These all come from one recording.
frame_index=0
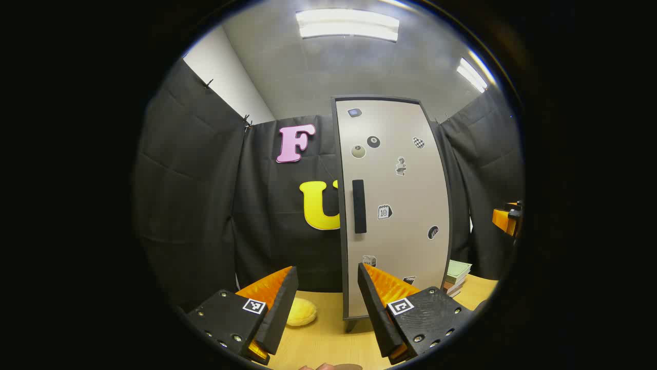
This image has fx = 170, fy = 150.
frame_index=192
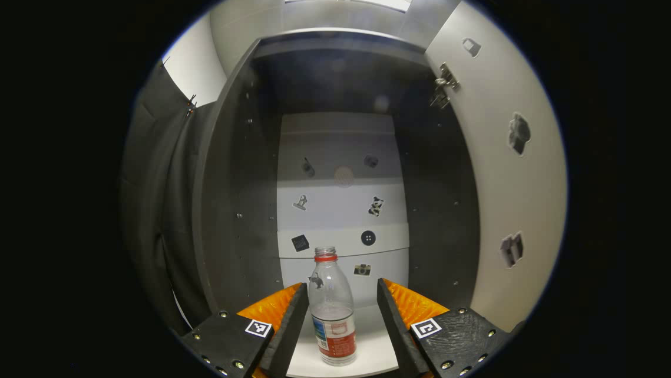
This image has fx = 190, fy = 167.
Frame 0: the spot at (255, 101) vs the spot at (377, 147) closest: spot at (377, 147)
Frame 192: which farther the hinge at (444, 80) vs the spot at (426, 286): spot at (426, 286)
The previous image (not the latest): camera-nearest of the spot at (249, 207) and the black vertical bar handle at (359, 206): black vertical bar handle at (359, 206)
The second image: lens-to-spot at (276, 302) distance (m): 0.115
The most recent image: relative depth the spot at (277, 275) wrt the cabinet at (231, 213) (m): 0.154
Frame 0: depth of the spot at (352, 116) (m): 0.525
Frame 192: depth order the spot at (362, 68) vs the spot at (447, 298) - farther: spot at (362, 68)
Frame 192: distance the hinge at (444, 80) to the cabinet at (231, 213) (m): 0.405
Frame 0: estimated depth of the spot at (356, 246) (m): 0.441
